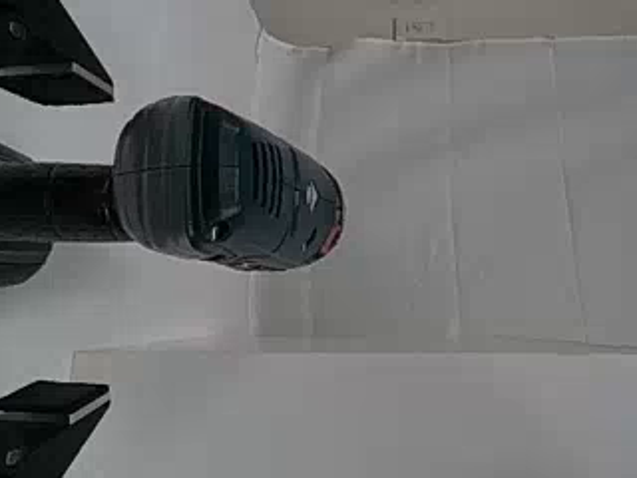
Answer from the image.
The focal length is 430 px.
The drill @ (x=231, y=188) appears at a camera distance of 11.3 cm.
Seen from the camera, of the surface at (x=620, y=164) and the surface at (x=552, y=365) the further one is the surface at (x=620, y=164).
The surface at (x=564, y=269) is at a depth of 85.5 cm.
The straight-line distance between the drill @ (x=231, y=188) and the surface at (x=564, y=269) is 90.3 cm.
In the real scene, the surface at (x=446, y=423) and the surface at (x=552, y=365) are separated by 7.3 cm, point to point.
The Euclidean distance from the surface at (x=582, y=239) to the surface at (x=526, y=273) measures 13.4 cm.
